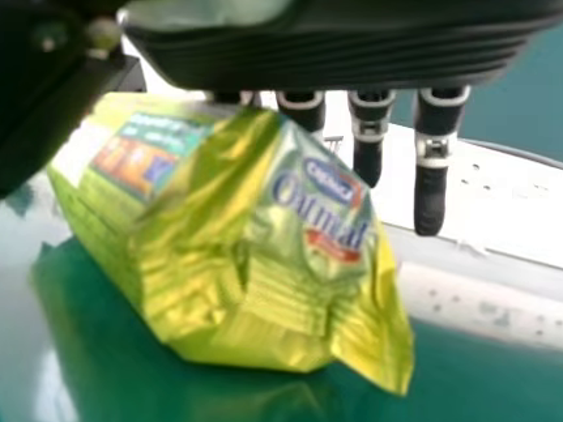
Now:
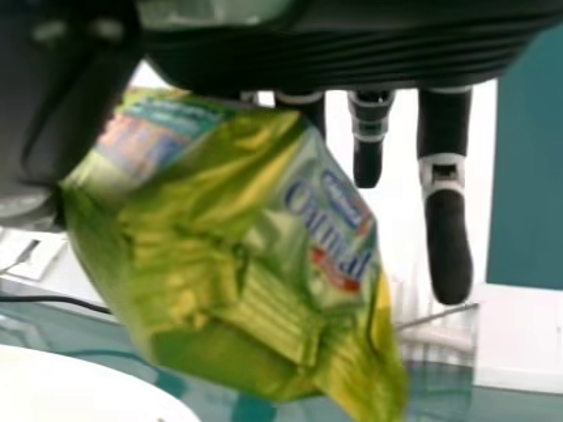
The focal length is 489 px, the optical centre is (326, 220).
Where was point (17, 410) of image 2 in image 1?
out of view
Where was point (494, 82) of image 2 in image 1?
out of view
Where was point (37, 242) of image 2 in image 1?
out of view
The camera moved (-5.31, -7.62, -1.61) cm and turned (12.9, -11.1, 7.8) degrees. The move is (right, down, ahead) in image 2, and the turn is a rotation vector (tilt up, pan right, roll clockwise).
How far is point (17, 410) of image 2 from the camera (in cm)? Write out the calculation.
Same point in image 1: out of view, so can't triangulate
Depth by eye ≈ 24.7 cm
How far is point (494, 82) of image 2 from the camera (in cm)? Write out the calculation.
Same point in image 1: out of view, so can't triangulate
Depth by eye ≈ 55.0 cm
